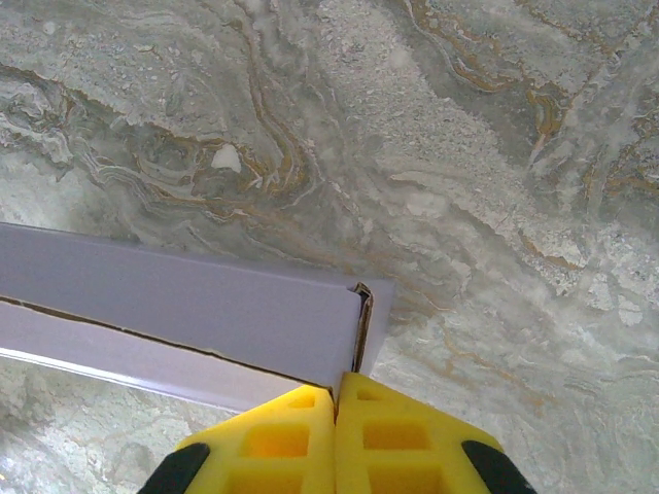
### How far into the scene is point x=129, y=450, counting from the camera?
About 27.6 centimetres.

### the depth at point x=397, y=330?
About 24.3 centimetres.

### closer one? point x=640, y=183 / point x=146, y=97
Point x=640, y=183.

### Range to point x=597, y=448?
About 22.0 centimetres.

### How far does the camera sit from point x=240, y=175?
About 26.6 centimetres.

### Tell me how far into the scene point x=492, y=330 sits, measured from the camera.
About 23.3 centimetres.

